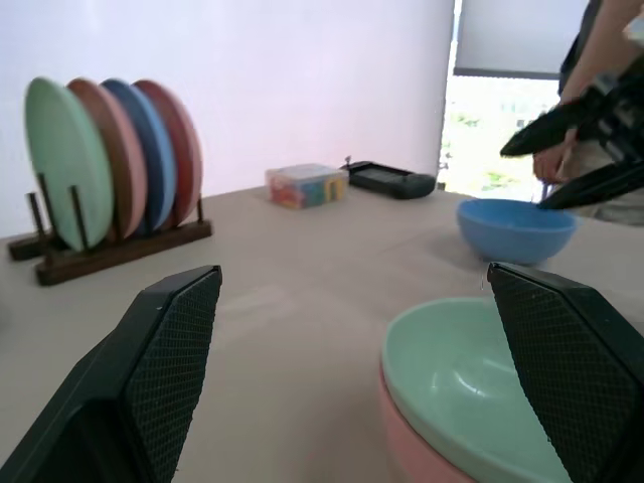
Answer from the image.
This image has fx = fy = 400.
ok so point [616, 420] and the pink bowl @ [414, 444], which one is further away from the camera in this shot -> the pink bowl @ [414, 444]
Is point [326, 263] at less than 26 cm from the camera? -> no
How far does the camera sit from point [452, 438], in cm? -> 15.3 cm
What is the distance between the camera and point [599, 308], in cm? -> 7.0 cm
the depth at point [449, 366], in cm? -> 26.4 cm
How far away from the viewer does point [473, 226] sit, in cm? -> 45.1 cm
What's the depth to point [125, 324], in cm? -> 6.8 cm
